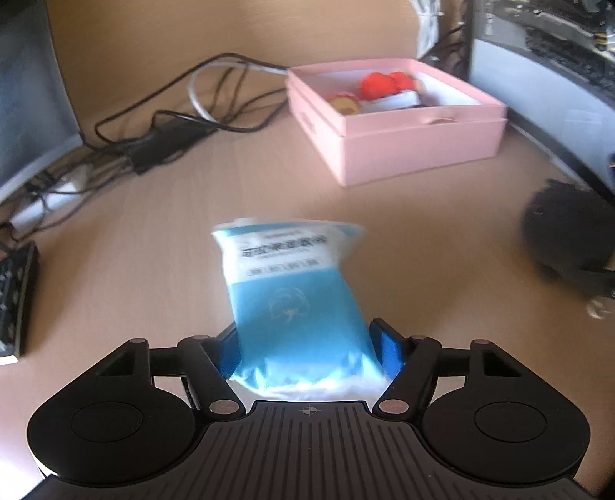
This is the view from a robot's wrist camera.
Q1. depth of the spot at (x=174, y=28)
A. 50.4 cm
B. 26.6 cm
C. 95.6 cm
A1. B

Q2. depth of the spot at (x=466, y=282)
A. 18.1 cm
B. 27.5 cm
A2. A

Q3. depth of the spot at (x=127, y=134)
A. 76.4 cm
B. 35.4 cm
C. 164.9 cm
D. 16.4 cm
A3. B

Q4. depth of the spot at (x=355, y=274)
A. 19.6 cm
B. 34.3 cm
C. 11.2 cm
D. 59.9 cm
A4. A

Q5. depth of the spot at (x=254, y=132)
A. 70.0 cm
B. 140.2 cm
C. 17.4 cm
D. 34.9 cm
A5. D

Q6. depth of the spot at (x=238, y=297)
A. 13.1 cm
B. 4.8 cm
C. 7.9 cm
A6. A

